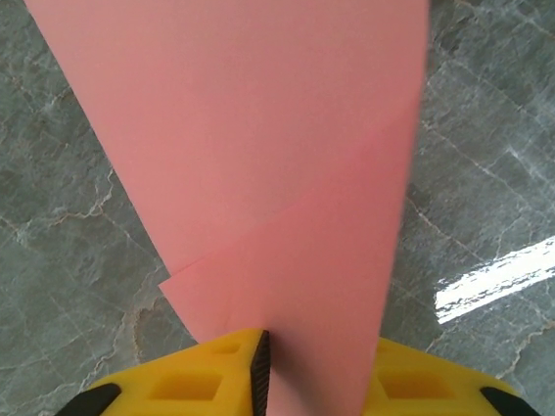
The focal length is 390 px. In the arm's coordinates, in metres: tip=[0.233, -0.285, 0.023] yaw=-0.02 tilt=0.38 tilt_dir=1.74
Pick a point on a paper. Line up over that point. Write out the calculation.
Paper: at (236, 90)
Spot straight below the gripper: (298, 346)
Error right in the image ≈ -0.015 m
Error up in the image ≈ 0.063 m
Image right, in the arm's axes = (cos(yaw), sin(yaw)) = (cos(-0.02), sin(-0.02)) = (1.000, -0.020)
Image up, in the arm's axes = (-sin(yaw), cos(yaw)) = (0.020, 1.000)
Move = error right * image right + error up * image up = -0.015 * (1.000, -0.020) + 0.063 * (0.020, 1.000) = (-0.014, 0.063) m
New position = tip + move = (0.233, -0.285) + (-0.014, 0.063) = (0.219, -0.222) m
Length of the move = sqrt((-0.014)^2 + 0.063^2) = 0.065 m
Lined up before moving (within 0.02 m)? 0.065 >= 0.02, so no
